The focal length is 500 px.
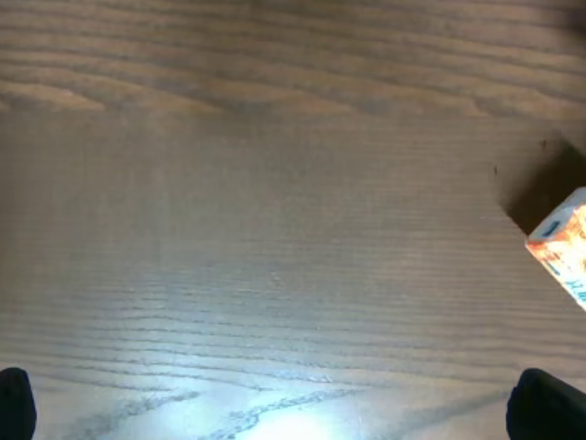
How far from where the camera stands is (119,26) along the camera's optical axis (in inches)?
12.29

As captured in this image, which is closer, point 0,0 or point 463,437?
point 0,0

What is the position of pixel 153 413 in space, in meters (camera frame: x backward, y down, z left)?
(-0.320, 0.125, 0.091)

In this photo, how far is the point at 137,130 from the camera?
31.5 cm

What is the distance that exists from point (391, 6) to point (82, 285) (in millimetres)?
270

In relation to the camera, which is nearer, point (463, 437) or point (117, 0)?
point (117, 0)

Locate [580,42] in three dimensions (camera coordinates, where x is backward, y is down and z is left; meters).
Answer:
(-0.341, -0.119, -0.192)

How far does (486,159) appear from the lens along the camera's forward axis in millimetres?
337

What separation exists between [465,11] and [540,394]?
306 mm

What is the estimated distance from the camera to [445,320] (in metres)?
0.336

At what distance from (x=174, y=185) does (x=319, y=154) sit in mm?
95

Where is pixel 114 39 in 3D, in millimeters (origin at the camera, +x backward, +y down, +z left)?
(-312, -115, 114)

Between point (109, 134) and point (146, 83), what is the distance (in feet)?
0.131

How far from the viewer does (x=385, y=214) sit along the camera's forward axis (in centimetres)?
33.1

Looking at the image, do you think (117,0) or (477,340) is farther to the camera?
(477,340)

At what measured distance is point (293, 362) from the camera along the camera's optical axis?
327mm

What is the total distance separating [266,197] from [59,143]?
0.137 m

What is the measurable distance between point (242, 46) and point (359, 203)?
12.6 cm

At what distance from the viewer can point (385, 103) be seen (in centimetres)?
33.0

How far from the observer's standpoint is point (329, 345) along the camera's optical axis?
0.329 m

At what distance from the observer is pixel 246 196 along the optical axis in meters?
0.322
